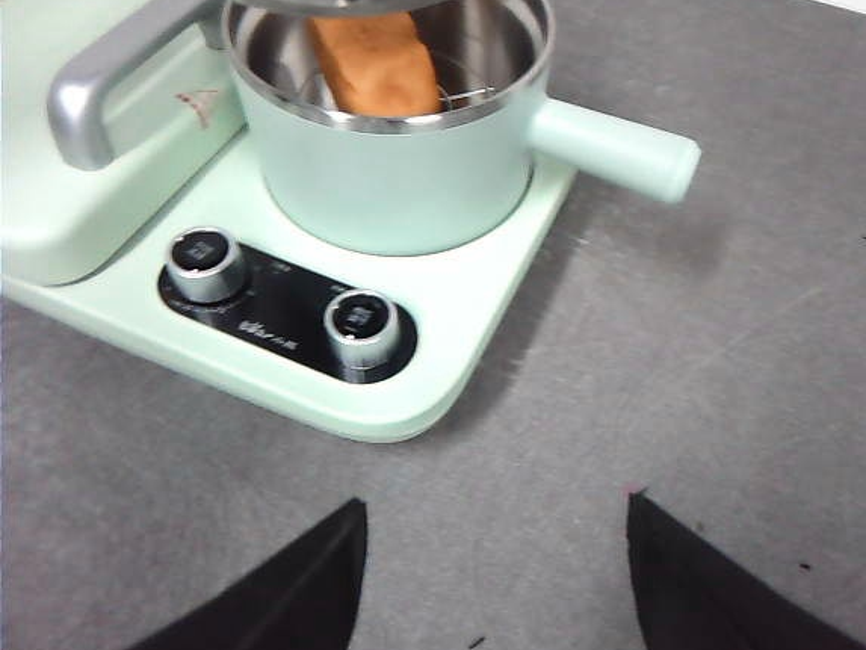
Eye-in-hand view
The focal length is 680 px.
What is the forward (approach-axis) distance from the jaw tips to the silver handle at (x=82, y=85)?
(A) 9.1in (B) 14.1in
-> A
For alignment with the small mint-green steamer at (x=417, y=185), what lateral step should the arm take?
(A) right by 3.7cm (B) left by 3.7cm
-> B
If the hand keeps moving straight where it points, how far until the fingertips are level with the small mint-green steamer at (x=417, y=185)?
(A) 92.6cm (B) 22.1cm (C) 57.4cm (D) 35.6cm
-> B
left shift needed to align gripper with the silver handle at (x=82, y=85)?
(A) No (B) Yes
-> B
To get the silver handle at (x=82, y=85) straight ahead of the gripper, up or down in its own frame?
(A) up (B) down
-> A
